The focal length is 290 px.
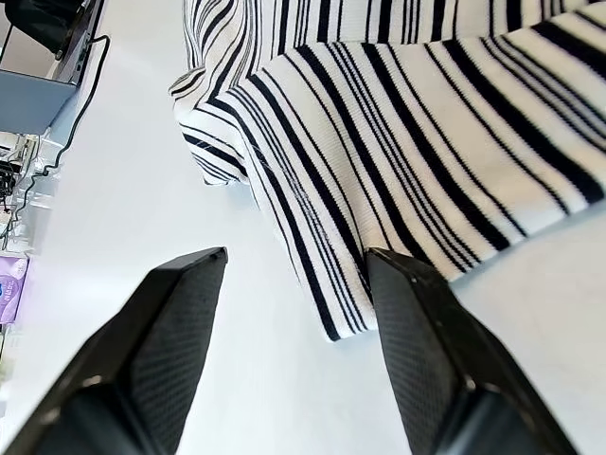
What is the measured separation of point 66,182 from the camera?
427 mm

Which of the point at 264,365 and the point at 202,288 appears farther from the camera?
the point at 264,365

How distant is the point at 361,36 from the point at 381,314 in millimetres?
108

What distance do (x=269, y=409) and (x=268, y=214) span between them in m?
0.082

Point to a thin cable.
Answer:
[84,108]

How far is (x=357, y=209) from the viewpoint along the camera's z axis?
10.4cm

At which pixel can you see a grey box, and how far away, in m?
[34,90], 0.519 m

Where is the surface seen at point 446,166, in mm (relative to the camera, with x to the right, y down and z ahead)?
(46, -25, 93)

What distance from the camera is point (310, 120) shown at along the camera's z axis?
0.114m

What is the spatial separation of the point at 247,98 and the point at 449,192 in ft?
0.322

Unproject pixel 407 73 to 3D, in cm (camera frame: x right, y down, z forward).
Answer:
(3.7, -6.2, 10.4)

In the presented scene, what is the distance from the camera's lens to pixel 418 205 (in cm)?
9.6

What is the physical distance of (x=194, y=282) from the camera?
0.076m

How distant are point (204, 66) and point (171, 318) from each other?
186 mm

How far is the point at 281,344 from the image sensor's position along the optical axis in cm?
12.1

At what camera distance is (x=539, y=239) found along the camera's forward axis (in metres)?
0.081

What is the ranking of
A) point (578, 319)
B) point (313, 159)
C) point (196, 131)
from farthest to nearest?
1. point (196, 131)
2. point (313, 159)
3. point (578, 319)

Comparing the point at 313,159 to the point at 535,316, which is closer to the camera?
the point at 535,316

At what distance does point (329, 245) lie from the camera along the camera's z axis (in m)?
0.106
